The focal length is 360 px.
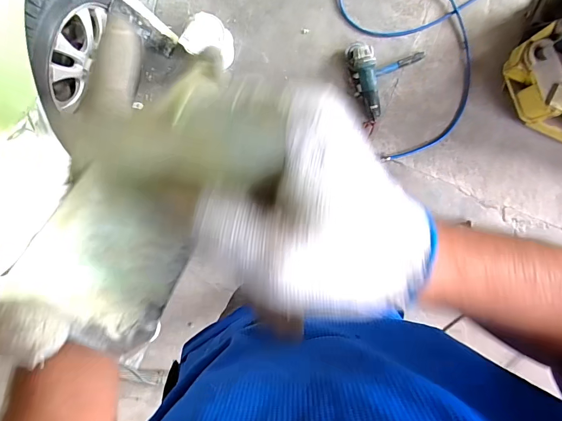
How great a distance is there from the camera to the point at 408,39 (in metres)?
1.379

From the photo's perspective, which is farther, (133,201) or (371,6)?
(371,6)

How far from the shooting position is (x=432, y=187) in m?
1.357

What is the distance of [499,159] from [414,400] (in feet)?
4.506

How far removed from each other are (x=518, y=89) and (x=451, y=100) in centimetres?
21.9

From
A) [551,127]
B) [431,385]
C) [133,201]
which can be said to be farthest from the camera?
[551,127]

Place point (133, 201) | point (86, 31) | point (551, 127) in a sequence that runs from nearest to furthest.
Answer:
point (133, 201) < point (86, 31) < point (551, 127)

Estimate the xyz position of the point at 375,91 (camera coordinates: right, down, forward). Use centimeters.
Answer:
(33.6, -42.1, 127.8)

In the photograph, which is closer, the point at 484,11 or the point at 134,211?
the point at 134,211

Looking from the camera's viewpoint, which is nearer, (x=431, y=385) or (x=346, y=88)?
(x=431, y=385)

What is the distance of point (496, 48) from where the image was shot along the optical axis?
54.55 inches

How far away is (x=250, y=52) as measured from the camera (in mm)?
1416

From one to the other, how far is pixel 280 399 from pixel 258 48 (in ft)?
4.592

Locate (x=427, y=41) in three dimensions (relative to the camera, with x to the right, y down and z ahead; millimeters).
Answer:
(561, -646, 1373)

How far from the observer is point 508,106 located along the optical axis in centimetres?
133.0

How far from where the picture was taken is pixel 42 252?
0.472 ft

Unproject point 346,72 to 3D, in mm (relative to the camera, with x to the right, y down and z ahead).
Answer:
(248, -518, 1354)

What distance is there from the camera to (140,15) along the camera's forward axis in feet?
3.906

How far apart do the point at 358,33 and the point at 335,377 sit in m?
1.379

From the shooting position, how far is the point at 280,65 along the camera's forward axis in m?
1.428

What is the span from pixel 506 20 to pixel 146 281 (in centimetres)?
171.4

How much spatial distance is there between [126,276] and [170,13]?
1.502 metres

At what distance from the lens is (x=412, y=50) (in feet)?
4.508
